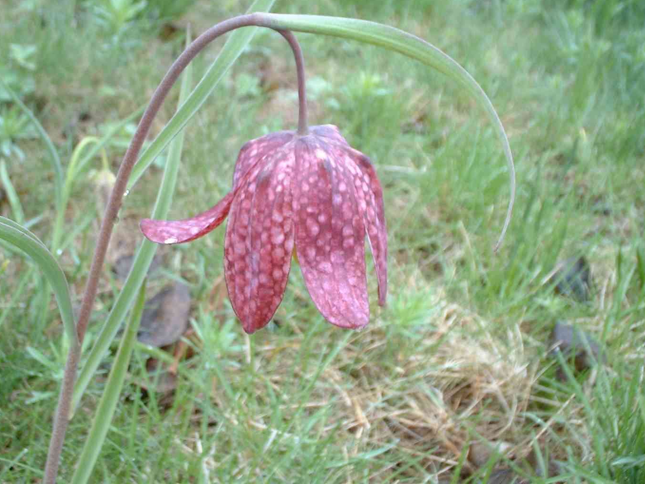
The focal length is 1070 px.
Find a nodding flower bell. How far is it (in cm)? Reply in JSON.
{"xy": [300, 221], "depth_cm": 21.8}
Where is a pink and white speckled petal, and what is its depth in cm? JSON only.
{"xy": [330, 235], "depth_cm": 21.8}
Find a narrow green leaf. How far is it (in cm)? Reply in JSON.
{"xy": [416, 53], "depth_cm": 20.3}
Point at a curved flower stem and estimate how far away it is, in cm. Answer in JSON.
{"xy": [300, 82], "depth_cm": 21.9}
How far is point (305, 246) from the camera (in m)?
0.218
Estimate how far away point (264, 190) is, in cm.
21.9
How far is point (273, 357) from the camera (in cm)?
32.4
